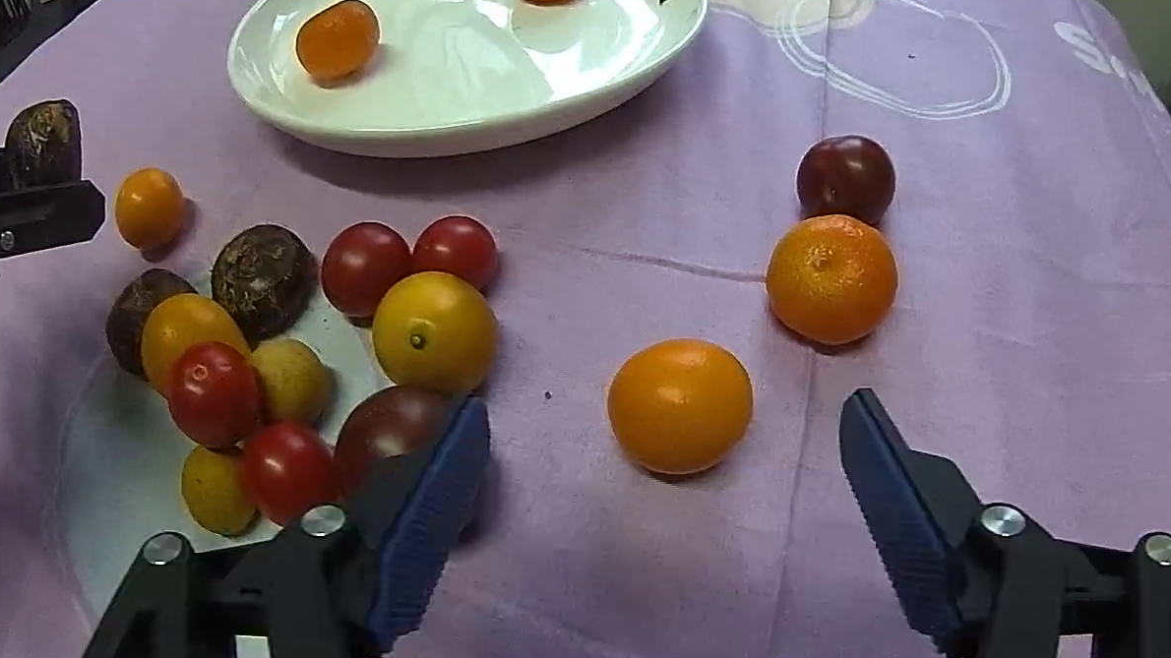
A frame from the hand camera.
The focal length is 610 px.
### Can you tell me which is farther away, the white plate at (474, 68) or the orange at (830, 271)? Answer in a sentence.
Comparing the white plate at (474, 68) with the orange at (830, 271), the object at greater depth is the white plate.

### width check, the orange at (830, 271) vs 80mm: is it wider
nope

